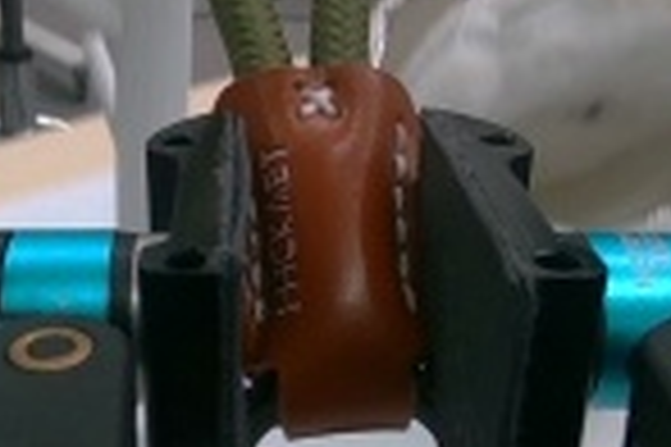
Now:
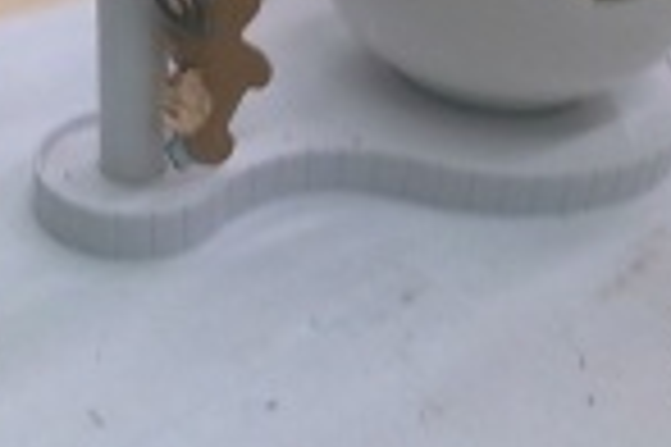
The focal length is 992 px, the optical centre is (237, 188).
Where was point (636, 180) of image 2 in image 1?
hidden
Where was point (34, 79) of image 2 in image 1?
hidden
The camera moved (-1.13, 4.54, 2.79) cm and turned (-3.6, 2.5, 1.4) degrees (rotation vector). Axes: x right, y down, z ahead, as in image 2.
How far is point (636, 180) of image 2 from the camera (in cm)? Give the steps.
Match in image 1: hidden, so can't triangulate
Depth by eye ≈ 32.3 cm
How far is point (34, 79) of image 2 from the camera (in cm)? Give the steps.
Match in image 1: hidden, so can't triangulate
Depth by eye ≈ 35.8 cm
